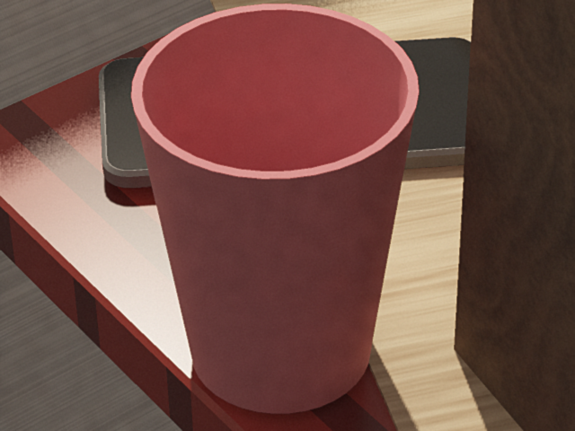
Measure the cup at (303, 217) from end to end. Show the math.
Real size ≈ 12.5 cm
Endpoints: (255, 5), (344, 393)
Size in the image = √((344 - 255)² + (393 - 5)²) = 398 px
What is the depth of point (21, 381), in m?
1.236
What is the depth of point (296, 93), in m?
0.645
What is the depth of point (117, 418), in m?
1.313
